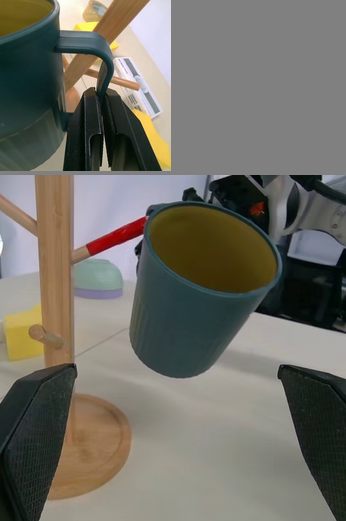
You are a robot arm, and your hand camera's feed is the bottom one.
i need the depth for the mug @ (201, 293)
Maybe 161 millimetres.
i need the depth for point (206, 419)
Somewhere near 333 millimetres.
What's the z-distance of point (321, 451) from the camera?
Estimated at 78 millimetres.
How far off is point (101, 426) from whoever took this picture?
It's roughly 289 millimetres from the lens.
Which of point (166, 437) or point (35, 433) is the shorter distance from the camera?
Point (35, 433).
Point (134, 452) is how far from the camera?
279 millimetres from the camera.
